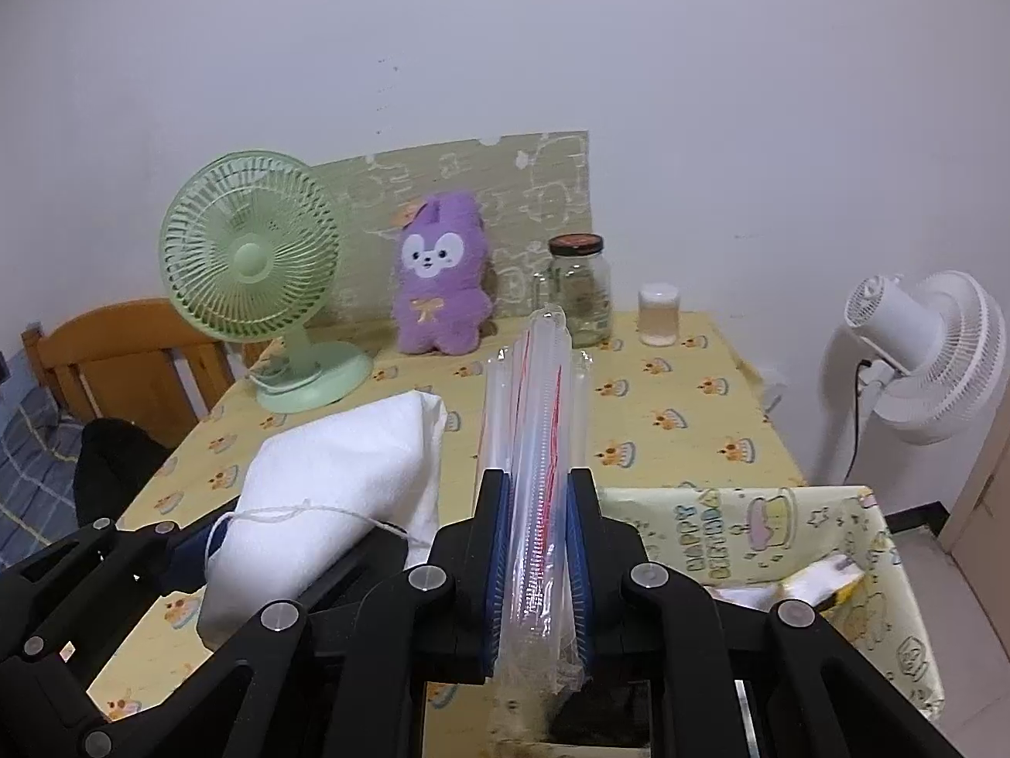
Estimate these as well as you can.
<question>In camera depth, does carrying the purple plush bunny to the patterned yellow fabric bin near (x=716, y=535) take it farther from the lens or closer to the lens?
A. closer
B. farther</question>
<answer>A</answer>
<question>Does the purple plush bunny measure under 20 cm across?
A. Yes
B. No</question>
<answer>A</answer>
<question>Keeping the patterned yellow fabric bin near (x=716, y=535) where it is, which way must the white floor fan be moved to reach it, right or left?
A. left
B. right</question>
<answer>A</answer>
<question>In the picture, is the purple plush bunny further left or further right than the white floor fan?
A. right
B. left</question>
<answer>B</answer>
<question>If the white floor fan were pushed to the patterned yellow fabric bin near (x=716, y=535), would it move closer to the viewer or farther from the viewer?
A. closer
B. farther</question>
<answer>A</answer>
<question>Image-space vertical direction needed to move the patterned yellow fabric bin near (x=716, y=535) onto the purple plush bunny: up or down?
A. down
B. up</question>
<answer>B</answer>
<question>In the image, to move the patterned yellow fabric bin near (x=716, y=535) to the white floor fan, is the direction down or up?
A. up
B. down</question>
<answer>A</answer>
